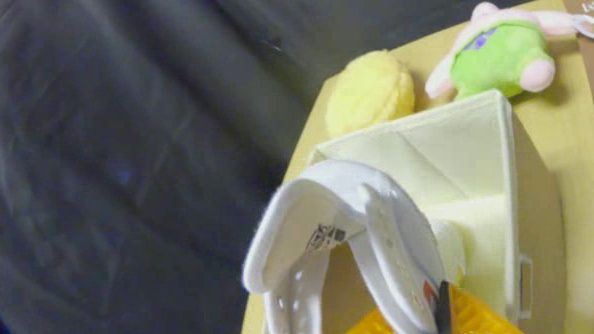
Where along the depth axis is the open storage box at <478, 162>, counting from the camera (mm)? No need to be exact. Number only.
255

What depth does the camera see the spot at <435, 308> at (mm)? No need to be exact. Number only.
107

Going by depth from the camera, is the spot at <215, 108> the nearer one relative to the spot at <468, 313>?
Nope

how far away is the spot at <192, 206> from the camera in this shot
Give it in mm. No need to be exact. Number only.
784

